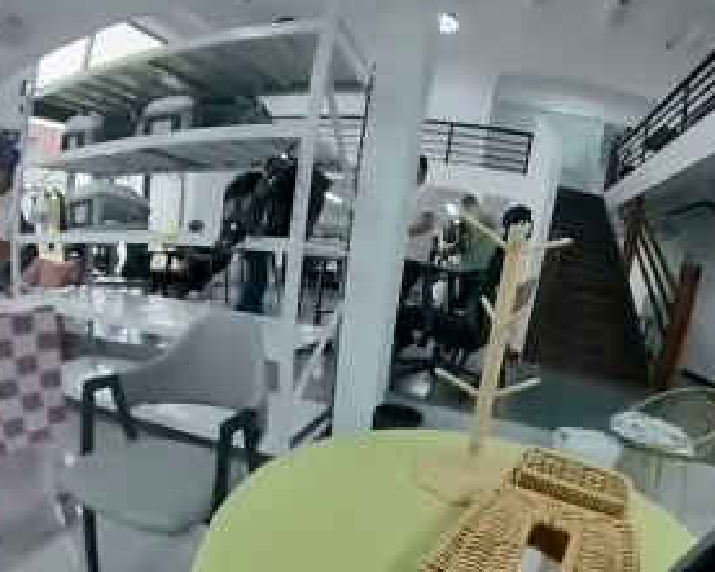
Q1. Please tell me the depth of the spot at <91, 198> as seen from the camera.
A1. 1888 mm

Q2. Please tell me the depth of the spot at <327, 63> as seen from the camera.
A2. 1470 mm

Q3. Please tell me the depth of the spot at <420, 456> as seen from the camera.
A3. 542 mm

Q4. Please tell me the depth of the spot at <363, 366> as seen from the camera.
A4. 1891 mm

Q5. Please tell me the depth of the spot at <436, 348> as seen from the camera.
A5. 2346 mm

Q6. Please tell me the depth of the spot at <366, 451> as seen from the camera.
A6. 549 mm

